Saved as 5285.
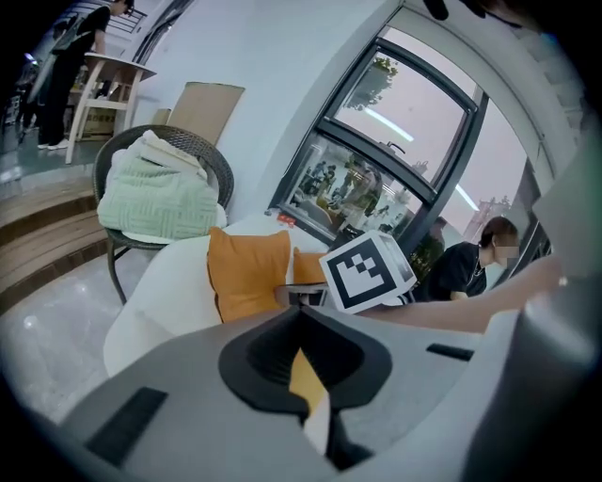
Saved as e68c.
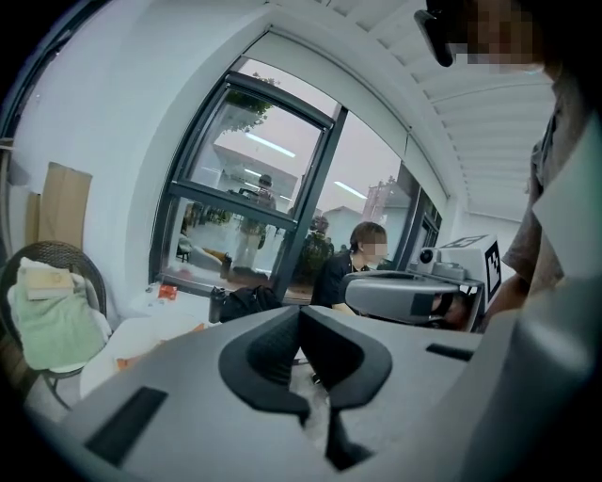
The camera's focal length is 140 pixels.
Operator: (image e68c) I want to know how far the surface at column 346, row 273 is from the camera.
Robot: around 899 mm
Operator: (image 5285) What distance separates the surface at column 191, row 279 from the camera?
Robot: around 295 mm
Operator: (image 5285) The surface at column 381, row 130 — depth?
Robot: around 695 mm
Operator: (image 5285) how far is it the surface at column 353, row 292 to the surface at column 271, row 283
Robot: around 157 mm
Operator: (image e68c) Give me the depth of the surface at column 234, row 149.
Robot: around 798 mm
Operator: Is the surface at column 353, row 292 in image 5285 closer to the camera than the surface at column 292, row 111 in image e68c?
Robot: yes
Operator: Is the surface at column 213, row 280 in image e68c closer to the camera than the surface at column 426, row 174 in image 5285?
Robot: no
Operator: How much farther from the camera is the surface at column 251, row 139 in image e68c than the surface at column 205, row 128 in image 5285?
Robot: 214 mm
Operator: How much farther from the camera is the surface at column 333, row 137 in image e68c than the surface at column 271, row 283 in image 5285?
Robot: 706 mm
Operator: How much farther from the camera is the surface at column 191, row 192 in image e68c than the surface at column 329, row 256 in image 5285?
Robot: 576 mm
